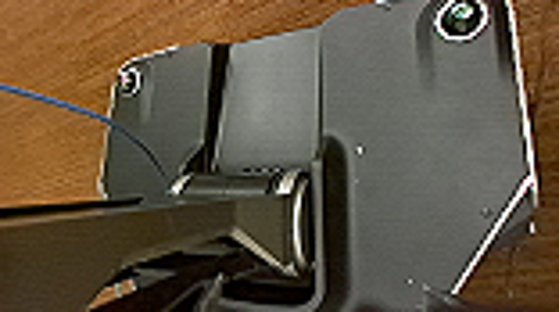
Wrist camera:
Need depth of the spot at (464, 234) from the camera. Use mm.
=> about 367mm
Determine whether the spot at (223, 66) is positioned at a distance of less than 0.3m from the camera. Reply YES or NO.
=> NO
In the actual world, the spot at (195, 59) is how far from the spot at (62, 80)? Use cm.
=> about 59.0cm
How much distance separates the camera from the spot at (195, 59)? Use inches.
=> about 22.0in
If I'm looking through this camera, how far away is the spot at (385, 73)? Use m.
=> about 0.425m
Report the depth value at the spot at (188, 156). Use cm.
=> about 52.3cm
